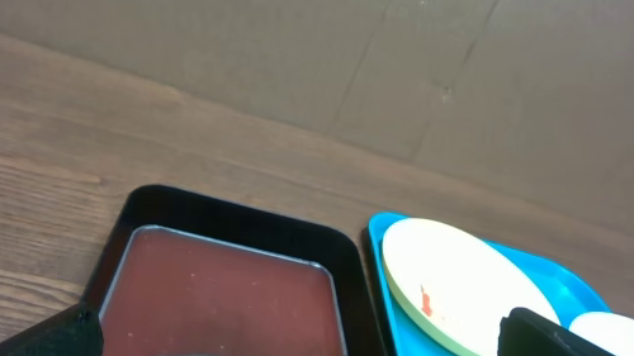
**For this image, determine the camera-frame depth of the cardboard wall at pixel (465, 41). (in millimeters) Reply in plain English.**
In camera coordinates, the cardboard wall at pixel (465, 41) has a depth of 592 millimeters.

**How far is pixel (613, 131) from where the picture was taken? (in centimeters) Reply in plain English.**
From the viewpoint of this photo, pixel (613, 131) is 69 centimeters away.

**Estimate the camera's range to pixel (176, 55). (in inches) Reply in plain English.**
Looking through the camera, pixel (176, 55) is about 22 inches away.

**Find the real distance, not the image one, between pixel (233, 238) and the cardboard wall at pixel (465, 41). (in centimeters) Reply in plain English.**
Straight-line distance, pixel (233, 238) to the cardboard wall at pixel (465, 41): 45 centimeters.

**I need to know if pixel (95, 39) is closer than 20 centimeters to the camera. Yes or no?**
No.

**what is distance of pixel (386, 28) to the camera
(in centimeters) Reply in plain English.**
The camera sees pixel (386, 28) at a depth of 57 centimeters.

